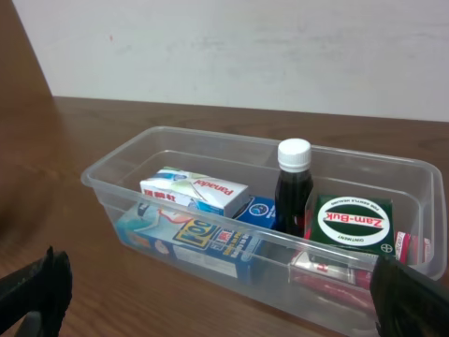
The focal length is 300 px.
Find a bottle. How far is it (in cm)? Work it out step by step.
Position in the image: (295, 181)
Edges: (277, 186), (312, 188)
Size in the image = √((312 - 277)² + (188 - 186)²) = 35 px
Real size ≈ 3.3 cm
Depth = focal length × real size / size in the image = 300 × 3.3 / 35 = 28.3 cm
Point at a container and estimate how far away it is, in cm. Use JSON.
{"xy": [235, 158], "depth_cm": 35.9}
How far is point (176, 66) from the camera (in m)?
0.71
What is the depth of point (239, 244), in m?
0.25
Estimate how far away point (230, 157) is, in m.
0.36
